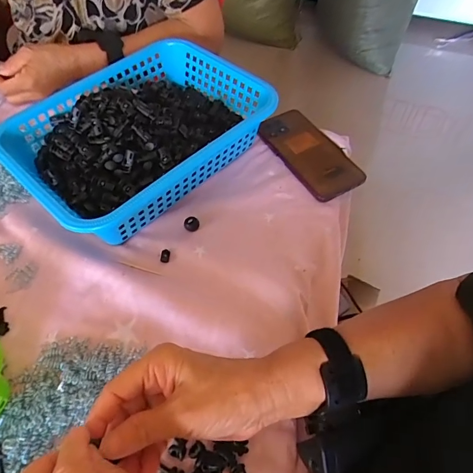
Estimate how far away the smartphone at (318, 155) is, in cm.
52.2
